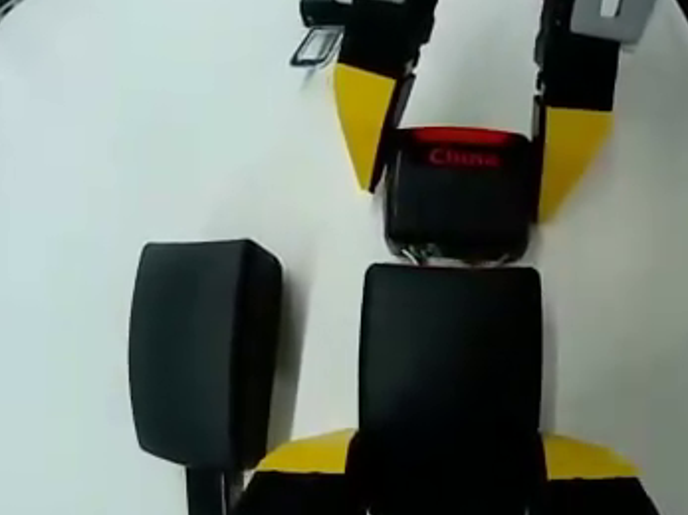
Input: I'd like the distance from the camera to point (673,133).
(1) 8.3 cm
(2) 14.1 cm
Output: (2)
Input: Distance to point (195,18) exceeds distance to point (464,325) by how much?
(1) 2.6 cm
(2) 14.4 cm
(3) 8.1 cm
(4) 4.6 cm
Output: (2)
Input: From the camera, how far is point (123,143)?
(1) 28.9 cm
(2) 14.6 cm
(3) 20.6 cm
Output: (3)
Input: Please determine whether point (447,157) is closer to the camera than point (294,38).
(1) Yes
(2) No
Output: (1)
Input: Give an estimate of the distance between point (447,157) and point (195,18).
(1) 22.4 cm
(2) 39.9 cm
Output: (1)
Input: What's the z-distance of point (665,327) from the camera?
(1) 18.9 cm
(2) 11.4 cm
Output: (2)
